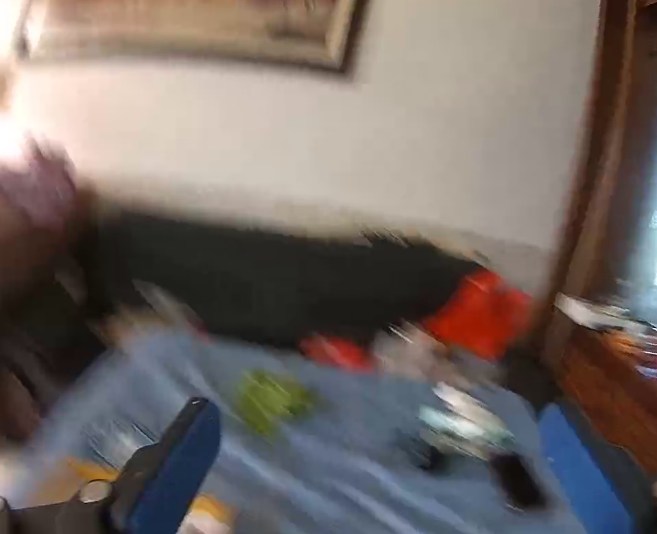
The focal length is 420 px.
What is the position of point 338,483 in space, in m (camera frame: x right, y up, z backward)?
(0.008, -0.328, -0.584)

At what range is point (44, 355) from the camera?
119.6 centimetres

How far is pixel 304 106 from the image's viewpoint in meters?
1.81

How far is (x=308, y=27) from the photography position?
5.621ft

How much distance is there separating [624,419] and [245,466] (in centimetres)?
114.0

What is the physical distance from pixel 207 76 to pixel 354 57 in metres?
0.68

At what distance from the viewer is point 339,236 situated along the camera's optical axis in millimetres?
1942

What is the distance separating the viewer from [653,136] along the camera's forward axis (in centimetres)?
133.8

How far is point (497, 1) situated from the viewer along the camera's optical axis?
1.65 metres

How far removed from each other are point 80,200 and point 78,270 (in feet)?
1.04

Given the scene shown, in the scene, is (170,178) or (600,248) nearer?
(600,248)

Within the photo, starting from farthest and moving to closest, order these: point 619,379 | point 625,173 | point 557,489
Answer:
point 625,173 → point 619,379 → point 557,489

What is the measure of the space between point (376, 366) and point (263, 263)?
0.63m

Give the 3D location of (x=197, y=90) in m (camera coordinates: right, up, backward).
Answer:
(-0.630, 0.814, -1.786)

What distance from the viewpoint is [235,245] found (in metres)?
1.75

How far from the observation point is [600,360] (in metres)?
1.24

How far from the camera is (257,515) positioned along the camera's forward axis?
1.625 feet

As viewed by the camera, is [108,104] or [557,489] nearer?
[557,489]

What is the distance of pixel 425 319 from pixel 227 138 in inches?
47.37

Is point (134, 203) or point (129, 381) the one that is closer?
point (129, 381)

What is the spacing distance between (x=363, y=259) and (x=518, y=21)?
1415mm

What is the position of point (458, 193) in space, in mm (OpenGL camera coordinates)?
(606, 352, -1904)

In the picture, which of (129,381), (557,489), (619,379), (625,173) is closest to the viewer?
(557,489)
